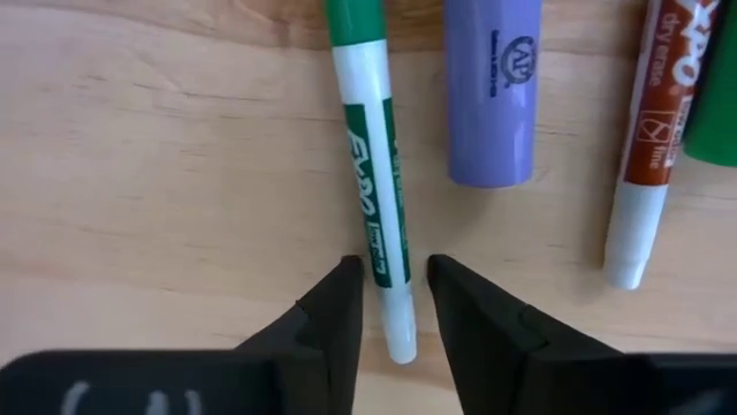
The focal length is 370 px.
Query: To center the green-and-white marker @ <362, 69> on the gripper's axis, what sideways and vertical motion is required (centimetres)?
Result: Left by 1.2 centimeters; up by 5.6 centimeters
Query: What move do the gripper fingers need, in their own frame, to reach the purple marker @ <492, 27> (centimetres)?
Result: Right by 1.0 centimeters; up by 6.3 centimeters; back by 2.9 centimeters
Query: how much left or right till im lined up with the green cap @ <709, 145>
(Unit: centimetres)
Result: Right by 6.2 centimeters
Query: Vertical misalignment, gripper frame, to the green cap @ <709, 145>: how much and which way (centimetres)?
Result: Up by 4.2 centimeters
